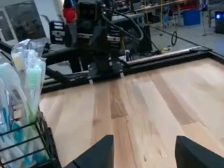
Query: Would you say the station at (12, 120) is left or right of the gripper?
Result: It's left for the station at (12, 120).
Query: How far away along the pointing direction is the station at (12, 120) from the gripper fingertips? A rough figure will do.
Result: That'd be 0.18 meters.
